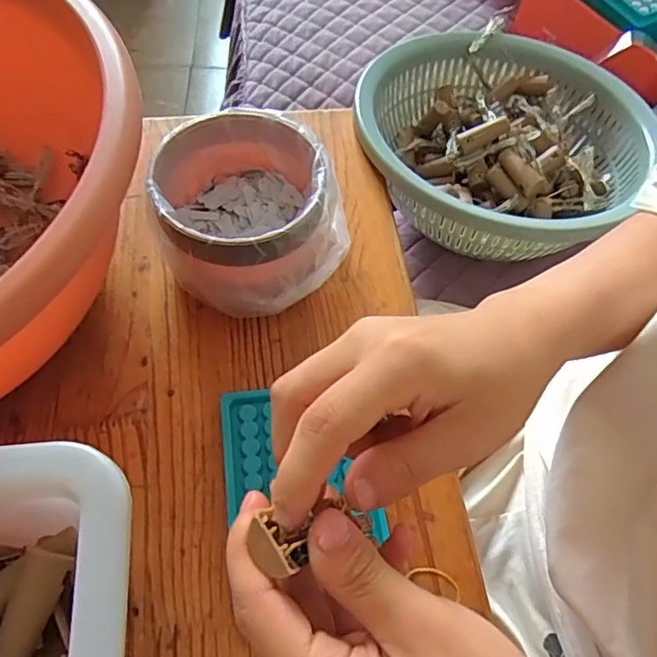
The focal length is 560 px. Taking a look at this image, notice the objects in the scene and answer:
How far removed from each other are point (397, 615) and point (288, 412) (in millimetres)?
74

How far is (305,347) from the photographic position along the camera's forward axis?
406 millimetres

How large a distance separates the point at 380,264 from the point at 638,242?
18.7 centimetres

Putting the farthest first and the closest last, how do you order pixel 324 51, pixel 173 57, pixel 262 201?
pixel 173 57
pixel 324 51
pixel 262 201

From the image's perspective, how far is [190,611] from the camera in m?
0.314

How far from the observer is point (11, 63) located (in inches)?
15.74

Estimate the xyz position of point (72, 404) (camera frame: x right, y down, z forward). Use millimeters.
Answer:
(-171, 51, 371)

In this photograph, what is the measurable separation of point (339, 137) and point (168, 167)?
7.02 inches

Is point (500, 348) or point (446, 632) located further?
point (500, 348)

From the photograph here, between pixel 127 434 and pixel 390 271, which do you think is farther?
pixel 390 271

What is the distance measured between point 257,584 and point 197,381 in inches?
9.01

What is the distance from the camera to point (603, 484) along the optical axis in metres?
0.278

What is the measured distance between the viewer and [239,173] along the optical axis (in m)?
0.427

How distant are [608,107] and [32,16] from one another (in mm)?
532

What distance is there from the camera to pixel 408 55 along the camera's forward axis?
0.566 metres

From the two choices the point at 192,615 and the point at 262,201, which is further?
the point at 262,201

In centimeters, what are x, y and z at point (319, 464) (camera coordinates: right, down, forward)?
(-0.3, 4.3, 17.4)

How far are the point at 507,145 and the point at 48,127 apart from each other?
412 millimetres

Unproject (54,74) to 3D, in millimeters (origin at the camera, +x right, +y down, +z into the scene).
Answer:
(-195, -181, 396)

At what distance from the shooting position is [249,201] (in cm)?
41.5

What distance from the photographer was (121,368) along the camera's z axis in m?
0.380

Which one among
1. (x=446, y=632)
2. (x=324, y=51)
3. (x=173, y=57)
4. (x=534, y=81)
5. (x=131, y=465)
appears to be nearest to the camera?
(x=446, y=632)

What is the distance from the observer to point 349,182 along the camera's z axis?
0.474 m
